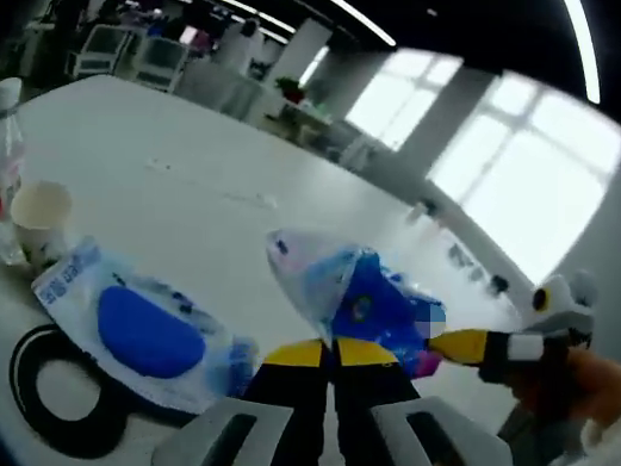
<question>I need the actual distance from pixel 278,223 to the crinkled blue plastic packet located at 355,293, not the on-screen one. Use centimetres.</question>
<answer>36 centimetres</answer>
<question>Given pixel 372,144 and the crinkled blue plastic packet located at 355,293, return the one closer to the camera.</question>
<answer>the crinkled blue plastic packet located at 355,293</answer>
<question>Is the white table located at 185,171 set back farther from the camera than pixel 356,103?</question>
<answer>no</answer>
<question>How far is pixel 483,221 from me, looking through this camera? Use centimetres.</question>
<answer>200 centimetres</answer>
<question>If I'm looking through this camera, how far away is pixel 503,217? Use centimetres.</question>
<answer>183 centimetres</answer>
